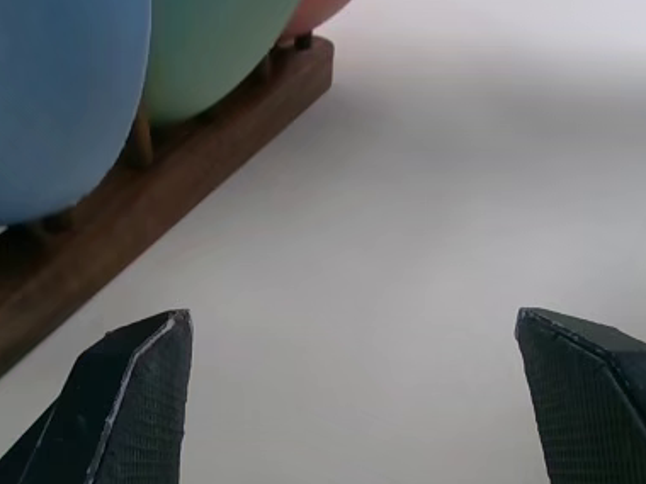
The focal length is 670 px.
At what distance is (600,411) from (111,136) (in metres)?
0.12

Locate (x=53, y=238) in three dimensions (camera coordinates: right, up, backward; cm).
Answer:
(-7.1, 0.1, -17.4)

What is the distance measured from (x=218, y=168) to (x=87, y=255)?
0.07 meters

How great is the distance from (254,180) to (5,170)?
107 millimetres

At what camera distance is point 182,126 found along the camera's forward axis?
0.22 metres

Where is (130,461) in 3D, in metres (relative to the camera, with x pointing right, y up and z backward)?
(-0.021, -0.023, -0.070)

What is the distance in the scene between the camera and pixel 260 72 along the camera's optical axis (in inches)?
9.82

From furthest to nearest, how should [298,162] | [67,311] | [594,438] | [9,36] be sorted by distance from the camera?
[298,162]
[67,311]
[9,36]
[594,438]

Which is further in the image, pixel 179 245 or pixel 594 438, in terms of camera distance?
pixel 179 245

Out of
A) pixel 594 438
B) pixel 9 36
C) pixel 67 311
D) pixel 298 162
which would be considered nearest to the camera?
pixel 594 438

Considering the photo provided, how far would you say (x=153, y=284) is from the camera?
0.19 meters

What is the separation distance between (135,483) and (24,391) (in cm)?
10.5

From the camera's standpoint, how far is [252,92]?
0.25 m

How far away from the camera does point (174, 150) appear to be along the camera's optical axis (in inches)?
8.35

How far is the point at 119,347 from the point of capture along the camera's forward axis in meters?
0.08

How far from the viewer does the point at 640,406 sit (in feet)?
0.23

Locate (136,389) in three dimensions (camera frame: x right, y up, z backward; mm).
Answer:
(-21, -17, -74)

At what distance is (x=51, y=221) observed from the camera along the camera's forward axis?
0.17 m

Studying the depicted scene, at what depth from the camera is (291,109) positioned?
0.27 m

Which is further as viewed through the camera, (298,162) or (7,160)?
(298,162)

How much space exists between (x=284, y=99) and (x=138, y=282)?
102 mm

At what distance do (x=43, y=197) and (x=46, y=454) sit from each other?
0.345 ft

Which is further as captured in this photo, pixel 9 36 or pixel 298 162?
pixel 298 162
